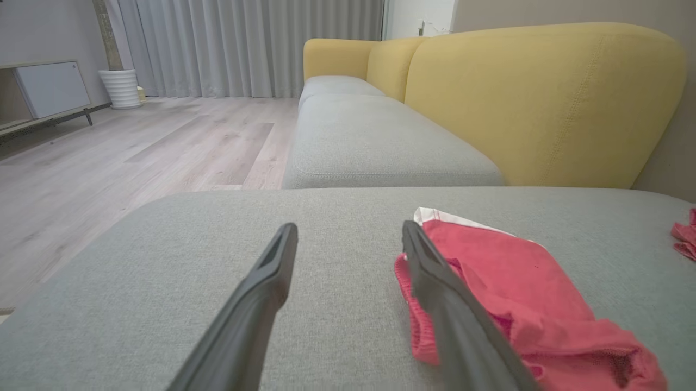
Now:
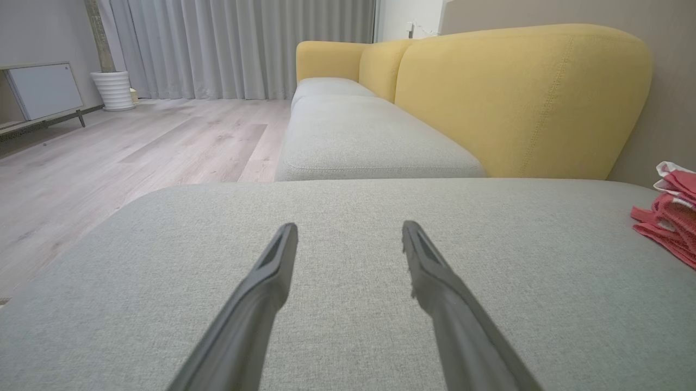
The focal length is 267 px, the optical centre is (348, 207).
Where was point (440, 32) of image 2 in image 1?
[452, 30]
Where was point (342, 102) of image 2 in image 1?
[351, 102]
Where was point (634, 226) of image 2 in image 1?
[675, 245]
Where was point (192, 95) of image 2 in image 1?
[199, 93]
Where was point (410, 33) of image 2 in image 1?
[420, 31]
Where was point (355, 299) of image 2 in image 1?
[378, 338]
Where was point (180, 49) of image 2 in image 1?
[187, 47]
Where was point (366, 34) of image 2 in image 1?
[375, 31]
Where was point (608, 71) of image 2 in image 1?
[639, 73]
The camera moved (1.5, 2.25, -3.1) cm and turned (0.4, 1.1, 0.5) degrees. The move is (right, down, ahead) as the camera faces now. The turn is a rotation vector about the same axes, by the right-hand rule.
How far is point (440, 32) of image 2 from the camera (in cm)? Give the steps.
In image 1: (452, 30)
Lens distortion: small
With the camera's turn undone = (452, 30) rotated by (-0.4, -1.1, -0.5) degrees = (444, 33)
Parallax in x = 444 - 440 = 4 px, too small to triangulate
Estimated depth ~ 165.0 cm
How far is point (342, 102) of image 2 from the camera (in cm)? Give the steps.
In image 1: (351, 102)
Lens distortion: small
With the camera's turn undone = (351, 102) rotated by (-0.4, -1.1, -0.5) degrees = (345, 104)
Parallax in x = 345 - 342 = 3 px, too small to triangulate
Estimated depth ~ 124.1 cm
